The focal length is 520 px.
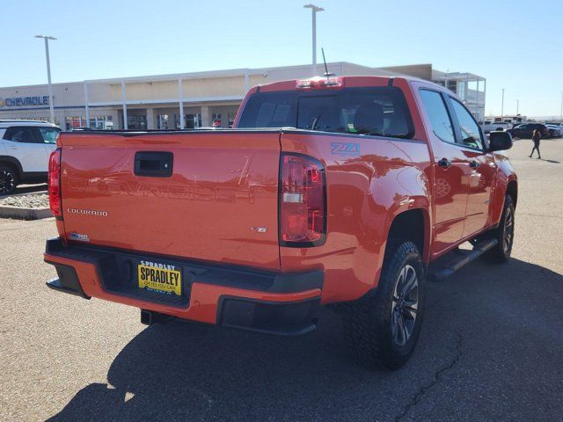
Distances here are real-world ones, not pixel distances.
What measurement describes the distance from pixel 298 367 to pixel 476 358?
130 cm

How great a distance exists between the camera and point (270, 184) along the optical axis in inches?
108

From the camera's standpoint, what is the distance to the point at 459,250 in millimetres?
5324

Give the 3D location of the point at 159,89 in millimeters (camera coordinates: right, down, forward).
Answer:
(-10391, -10391, 44531)

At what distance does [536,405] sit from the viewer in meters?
3.11

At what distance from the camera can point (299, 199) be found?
272 cm

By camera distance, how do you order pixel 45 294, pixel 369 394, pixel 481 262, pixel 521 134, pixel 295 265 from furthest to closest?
1. pixel 521 134
2. pixel 481 262
3. pixel 45 294
4. pixel 369 394
5. pixel 295 265

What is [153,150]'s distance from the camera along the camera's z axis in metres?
3.10

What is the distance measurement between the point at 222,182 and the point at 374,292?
1.17 metres

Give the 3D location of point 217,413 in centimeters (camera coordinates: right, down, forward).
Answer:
(-37, 117, 302)

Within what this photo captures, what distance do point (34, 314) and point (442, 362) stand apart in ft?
11.3

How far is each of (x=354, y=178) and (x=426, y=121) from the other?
156 centimetres

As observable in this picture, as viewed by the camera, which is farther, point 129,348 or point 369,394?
point 129,348

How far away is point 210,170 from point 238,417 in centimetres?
142

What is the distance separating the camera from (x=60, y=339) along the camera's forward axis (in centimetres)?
405

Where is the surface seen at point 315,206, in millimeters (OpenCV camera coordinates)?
(179, -26, 2760)

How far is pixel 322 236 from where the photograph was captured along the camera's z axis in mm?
2783

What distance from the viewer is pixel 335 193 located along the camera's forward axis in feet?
9.30

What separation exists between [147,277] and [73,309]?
1.93 m

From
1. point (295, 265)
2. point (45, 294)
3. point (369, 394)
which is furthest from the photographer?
point (45, 294)

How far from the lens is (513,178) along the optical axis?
6445 millimetres

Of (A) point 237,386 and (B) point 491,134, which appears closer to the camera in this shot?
(A) point 237,386
